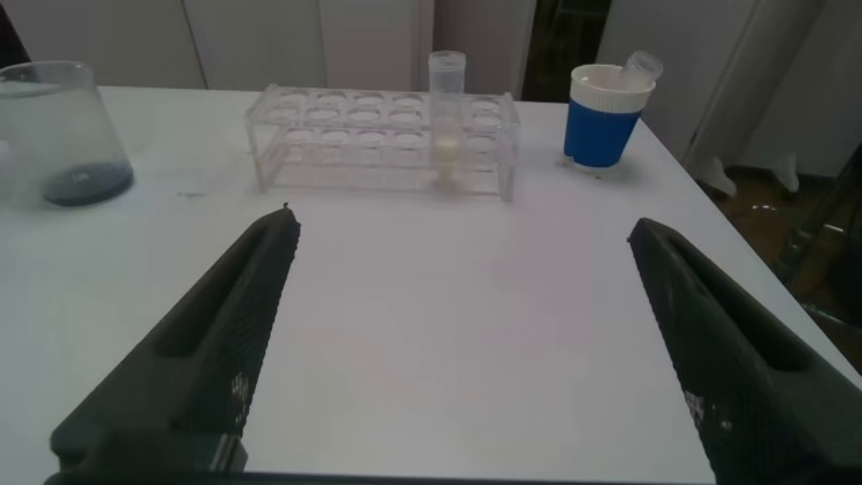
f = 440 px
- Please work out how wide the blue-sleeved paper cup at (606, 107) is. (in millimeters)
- Close to 65 millimeters.
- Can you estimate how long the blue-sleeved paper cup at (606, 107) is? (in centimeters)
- Best guess, 11 centimeters.
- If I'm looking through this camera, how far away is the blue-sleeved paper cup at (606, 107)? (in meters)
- I'd estimate 0.40 meters.
